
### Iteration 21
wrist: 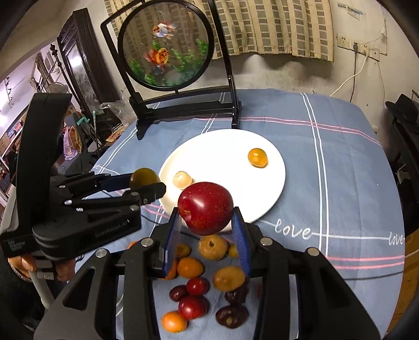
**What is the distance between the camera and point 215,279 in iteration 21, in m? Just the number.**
0.182


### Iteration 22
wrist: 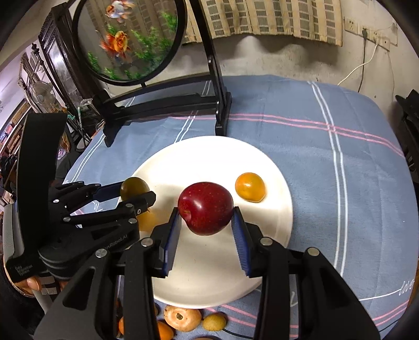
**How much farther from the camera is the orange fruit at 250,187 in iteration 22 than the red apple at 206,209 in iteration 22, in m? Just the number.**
0.096

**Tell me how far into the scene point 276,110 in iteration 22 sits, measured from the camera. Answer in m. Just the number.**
0.294

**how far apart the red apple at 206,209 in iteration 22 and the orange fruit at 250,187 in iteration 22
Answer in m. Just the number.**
0.111

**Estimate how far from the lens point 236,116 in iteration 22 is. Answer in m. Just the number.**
0.323

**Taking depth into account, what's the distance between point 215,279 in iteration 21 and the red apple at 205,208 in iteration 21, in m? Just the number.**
0.149

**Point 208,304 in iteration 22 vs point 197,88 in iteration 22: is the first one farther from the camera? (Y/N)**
N

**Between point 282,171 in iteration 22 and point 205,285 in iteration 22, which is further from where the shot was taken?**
point 282,171 in iteration 22

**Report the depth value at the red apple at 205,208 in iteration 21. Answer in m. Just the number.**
0.101

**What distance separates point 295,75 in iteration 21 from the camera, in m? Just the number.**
0.766

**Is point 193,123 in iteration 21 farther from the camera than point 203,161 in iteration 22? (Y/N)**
Y

